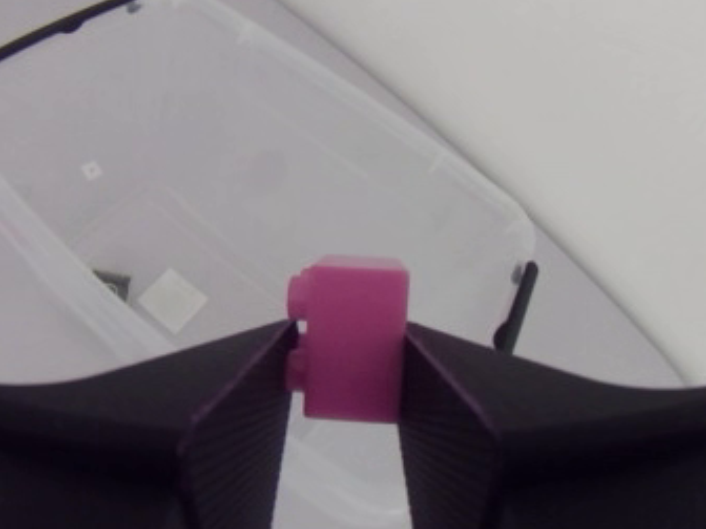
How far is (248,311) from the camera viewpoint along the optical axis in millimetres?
360

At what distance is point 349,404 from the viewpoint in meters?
0.093

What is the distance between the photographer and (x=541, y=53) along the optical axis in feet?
1.472

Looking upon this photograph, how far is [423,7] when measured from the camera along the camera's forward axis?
0.498 m

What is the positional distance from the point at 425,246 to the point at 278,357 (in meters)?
0.235

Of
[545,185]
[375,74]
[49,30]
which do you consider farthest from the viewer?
[375,74]

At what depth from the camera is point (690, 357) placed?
51.3cm

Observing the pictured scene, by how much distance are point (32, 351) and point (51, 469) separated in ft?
0.993

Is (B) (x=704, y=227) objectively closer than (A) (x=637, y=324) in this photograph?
Yes

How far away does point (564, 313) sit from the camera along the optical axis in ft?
1.611

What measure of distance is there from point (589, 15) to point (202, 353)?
0.488m

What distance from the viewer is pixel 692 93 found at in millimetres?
366

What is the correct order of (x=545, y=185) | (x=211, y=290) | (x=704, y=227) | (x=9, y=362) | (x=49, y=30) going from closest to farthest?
(x=49, y=30), (x=9, y=362), (x=211, y=290), (x=704, y=227), (x=545, y=185)

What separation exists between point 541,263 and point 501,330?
0.348m

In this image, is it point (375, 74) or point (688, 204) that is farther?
point (375, 74)

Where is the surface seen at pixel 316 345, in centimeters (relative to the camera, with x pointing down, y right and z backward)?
(1.6, -0.7, -9.2)

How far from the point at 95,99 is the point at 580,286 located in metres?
0.528

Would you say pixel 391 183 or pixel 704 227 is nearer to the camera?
pixel 391 183

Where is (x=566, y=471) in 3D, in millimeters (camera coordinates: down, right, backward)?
(23, 22, -44)

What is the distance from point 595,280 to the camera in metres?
0.550

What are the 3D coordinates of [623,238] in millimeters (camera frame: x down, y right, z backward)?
(-23, 318, -501)

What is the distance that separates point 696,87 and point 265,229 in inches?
17.12

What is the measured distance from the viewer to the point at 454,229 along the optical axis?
293mm
